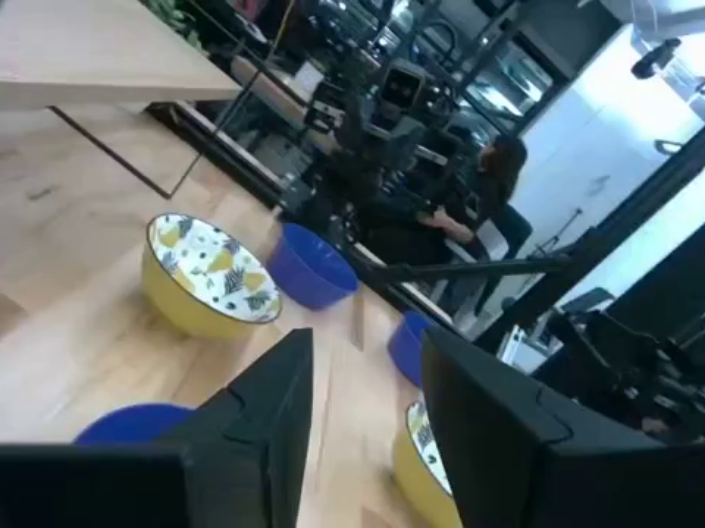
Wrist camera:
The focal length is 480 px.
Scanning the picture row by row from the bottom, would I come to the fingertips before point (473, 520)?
Nope.
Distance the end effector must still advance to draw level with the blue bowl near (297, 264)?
41.0 cm ahead.
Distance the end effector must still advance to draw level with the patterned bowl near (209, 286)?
28.8 cm ahead.
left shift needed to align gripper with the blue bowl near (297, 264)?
Yep.
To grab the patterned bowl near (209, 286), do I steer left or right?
My answer: left.
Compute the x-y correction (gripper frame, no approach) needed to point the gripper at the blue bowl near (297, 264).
Aligning the claw with the blue bowl near (297, 264) in gripper coordinates takes 4.6 cm to the left and 12.3 cm down.
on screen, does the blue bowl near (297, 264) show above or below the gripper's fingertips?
The blue bowl near (297, 264) appears above the gripper's fingertips in the image.
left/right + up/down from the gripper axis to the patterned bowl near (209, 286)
You'd move 11.5 cm to the left and 10.1 cm down.
